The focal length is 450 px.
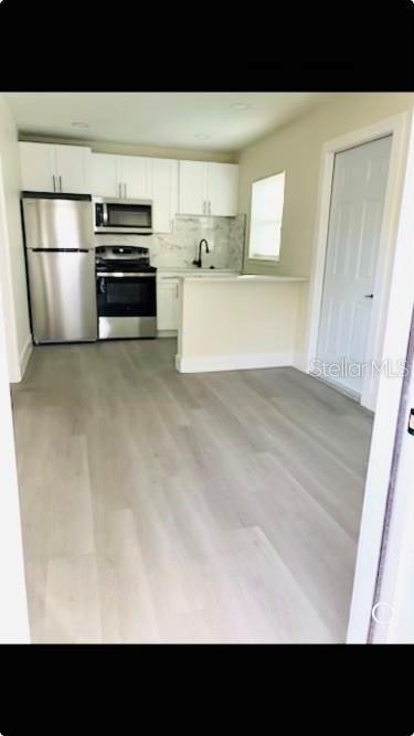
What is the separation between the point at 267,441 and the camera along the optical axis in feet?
9.62

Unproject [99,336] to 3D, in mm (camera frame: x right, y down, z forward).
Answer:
(-1346, -403, 5668)

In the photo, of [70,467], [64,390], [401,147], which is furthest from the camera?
[64,390]

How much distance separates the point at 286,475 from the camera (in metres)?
2.51

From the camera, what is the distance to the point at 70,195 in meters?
5.09

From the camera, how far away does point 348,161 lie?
3.81 meters

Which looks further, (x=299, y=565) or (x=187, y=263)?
(x=187, y=263)

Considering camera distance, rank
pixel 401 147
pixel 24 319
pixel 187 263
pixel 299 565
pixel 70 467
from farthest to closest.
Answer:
pixel 187 263 → pixel 24 319 → pixel 401 147 → pixel 70 467 → pixel 299 565

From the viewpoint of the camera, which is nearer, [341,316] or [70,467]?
[70,467]

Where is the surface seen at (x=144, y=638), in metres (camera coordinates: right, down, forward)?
(-0.20, 0.86, 1.43)

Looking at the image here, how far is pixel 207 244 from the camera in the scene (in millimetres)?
6422

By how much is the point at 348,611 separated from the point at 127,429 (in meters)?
1.83

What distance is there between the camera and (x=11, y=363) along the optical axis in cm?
399

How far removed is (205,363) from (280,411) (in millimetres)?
1192

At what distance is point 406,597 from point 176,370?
3.52 meters

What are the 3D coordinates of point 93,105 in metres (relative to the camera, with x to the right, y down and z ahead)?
(-1.04, -2.40, 4.11)

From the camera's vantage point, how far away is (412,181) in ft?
3.13

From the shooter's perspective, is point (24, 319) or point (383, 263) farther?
point (24, 319)

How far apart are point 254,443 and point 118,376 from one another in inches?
69.8

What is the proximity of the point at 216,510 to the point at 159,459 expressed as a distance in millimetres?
595

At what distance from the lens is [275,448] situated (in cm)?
283

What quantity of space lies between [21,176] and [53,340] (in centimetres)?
191

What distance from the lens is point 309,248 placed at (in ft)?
14.3
